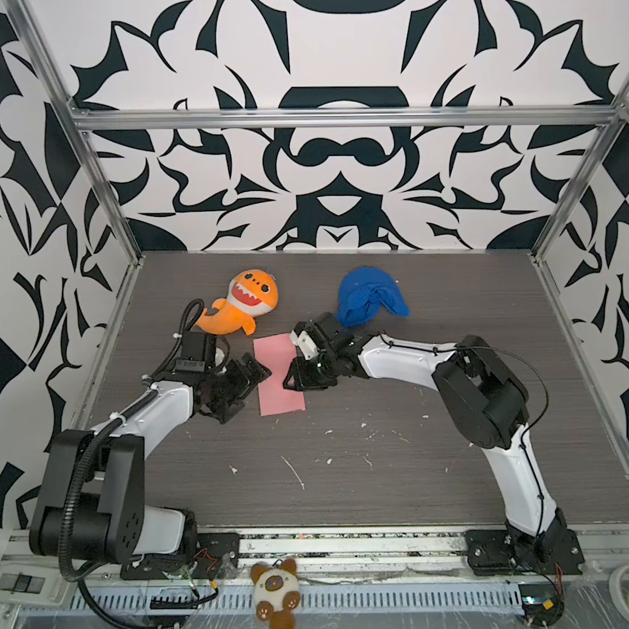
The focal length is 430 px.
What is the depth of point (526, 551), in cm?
65.4
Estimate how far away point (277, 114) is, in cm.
96.4
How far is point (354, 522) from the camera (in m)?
0.795
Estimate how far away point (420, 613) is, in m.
0.705
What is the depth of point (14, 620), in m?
0.696
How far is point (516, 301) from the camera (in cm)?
114.7
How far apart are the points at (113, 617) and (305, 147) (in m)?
0.993
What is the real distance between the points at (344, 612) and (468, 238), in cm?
97.6
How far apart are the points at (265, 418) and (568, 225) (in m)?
0.952
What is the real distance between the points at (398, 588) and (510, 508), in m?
0.239
